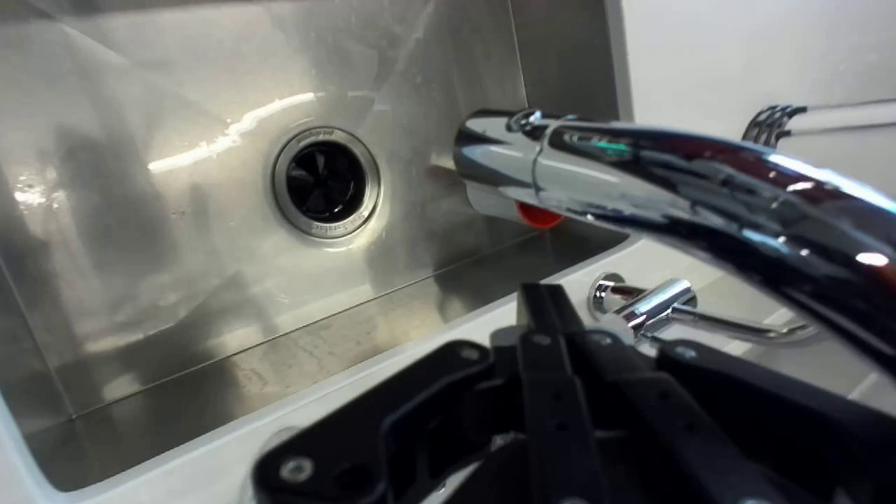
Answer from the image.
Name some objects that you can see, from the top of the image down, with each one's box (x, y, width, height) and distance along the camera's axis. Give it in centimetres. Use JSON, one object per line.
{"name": "stainless steel sink", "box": [0, 0, 629, 490], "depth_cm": 47.5}
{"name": "sink drain", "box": [274, 127, 105, 112], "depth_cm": 55.2}
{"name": "red plastic object", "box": [516, 202, 48, 28], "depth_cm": 58.3}
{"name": "chrome faucet", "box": [588, 272, 230, 75], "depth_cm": 44.0}

